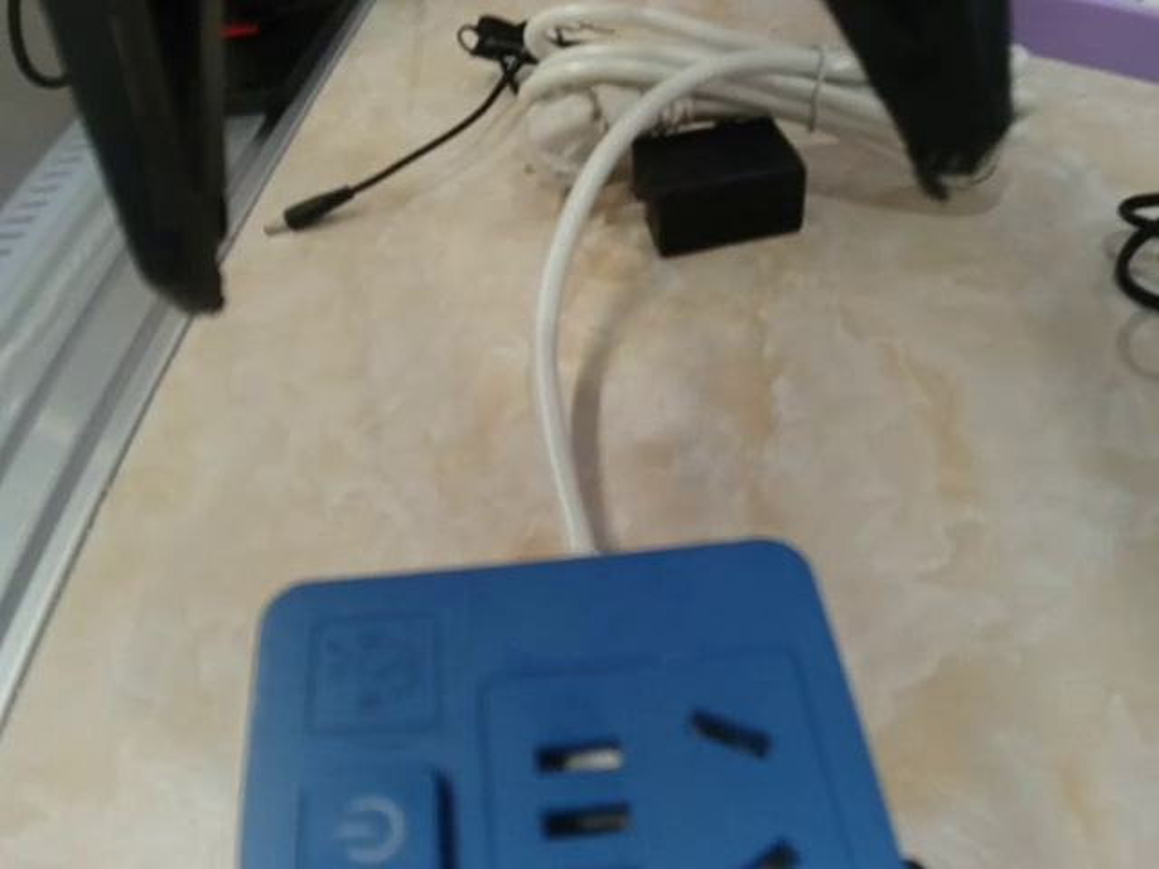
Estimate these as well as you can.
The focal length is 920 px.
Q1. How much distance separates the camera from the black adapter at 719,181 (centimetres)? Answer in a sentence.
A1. The depth of the black adapter at 719,181 is 27.7 cm.

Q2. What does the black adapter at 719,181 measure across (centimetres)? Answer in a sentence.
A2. The breadth of the black adapter at 719,181 is about 5.3 cm.

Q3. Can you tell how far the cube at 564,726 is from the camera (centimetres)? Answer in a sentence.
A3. The distance from the camera to the cube at 564,726 is 8.1 cm.

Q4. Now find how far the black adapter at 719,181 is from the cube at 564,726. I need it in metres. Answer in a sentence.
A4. The cube at 564,726 and the black adapter at 719,181 sit about 0.226 m from each other.

